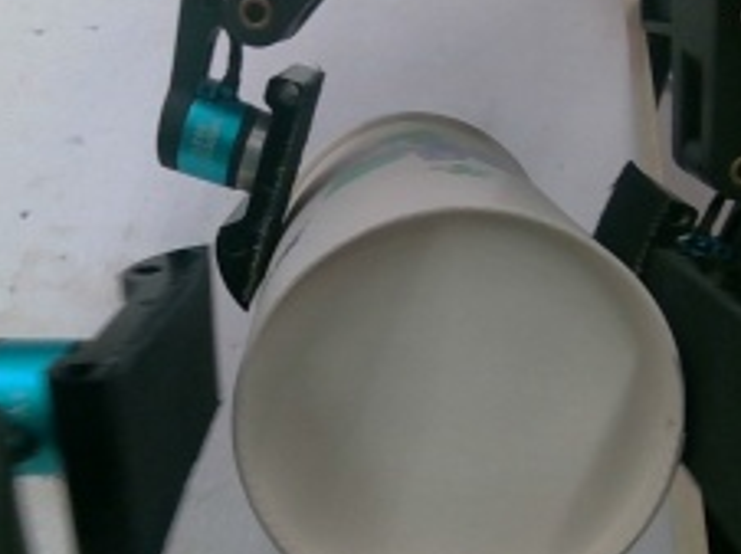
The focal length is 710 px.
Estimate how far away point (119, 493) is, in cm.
7.3
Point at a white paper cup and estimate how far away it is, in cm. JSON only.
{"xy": [457, 411], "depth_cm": 8.3}
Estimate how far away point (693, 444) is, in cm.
8.6
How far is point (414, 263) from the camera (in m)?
0.08
